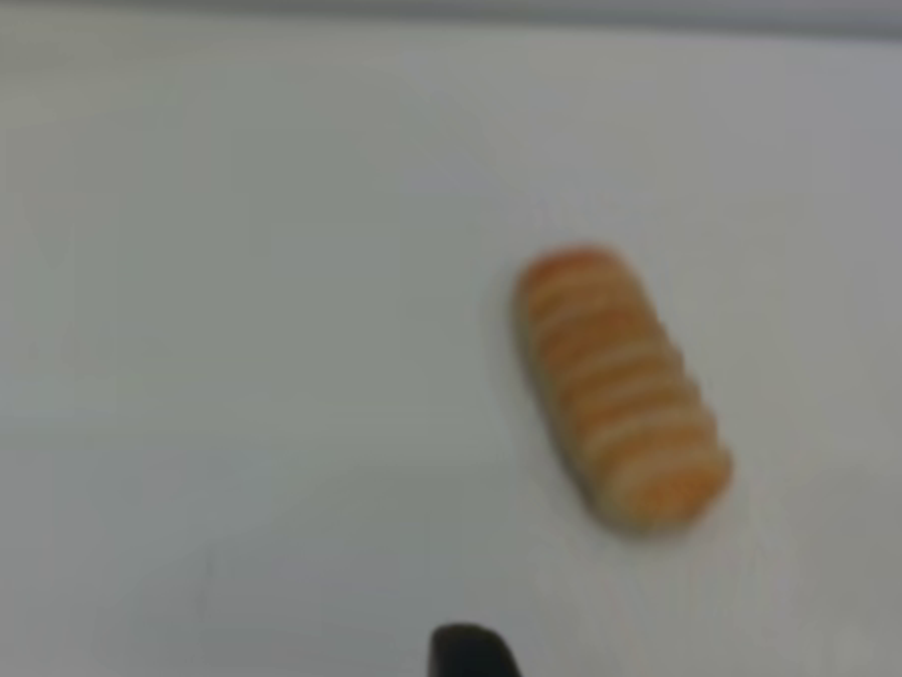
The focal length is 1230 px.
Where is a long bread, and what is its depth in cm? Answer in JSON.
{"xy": [623, 386], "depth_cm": 53.3}
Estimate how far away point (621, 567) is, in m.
0.532
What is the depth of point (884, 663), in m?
0.506
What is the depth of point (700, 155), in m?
0.672
